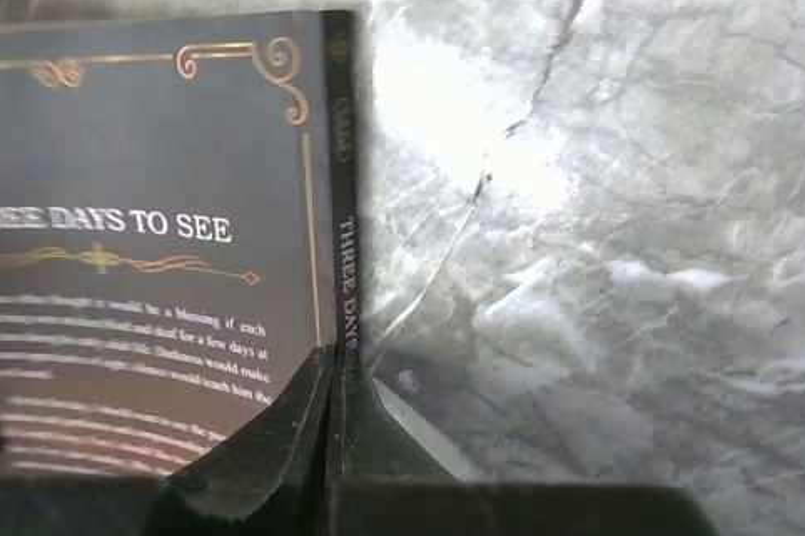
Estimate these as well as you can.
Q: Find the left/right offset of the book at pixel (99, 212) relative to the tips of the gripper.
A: 2.3 inches to the left
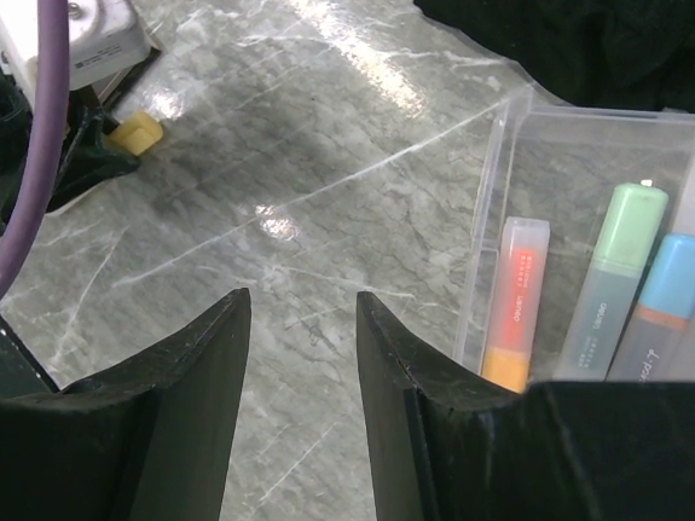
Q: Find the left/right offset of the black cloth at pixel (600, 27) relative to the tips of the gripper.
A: 5.4 inches to the right
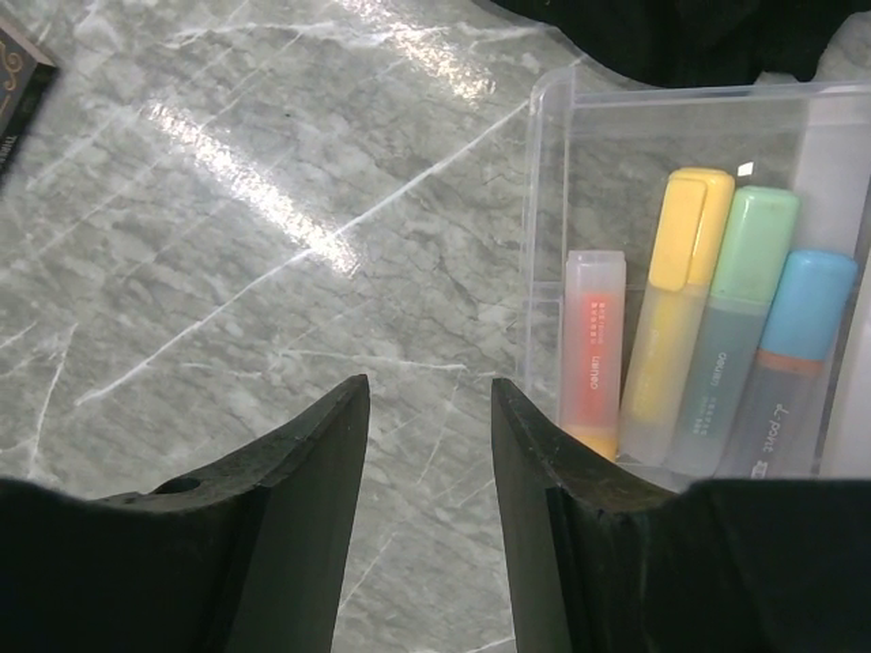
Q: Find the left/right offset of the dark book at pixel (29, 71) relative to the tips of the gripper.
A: 7.6 inches to the left
